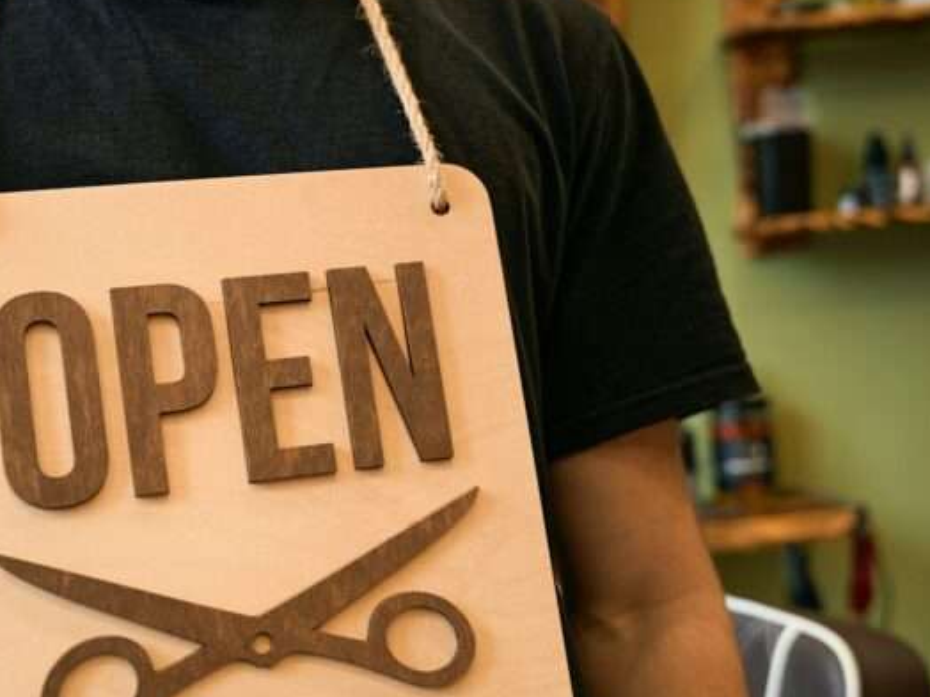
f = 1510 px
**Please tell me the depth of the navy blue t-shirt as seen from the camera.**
roughly 70.0cm

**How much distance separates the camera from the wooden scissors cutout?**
roughly 64.2cm

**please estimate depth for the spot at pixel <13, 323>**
roughly 63.6cm

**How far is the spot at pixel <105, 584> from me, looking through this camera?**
roughly 63.1cm

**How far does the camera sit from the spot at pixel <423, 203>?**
roughly 69.2cm

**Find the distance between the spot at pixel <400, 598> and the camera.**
roughly 65.9cm

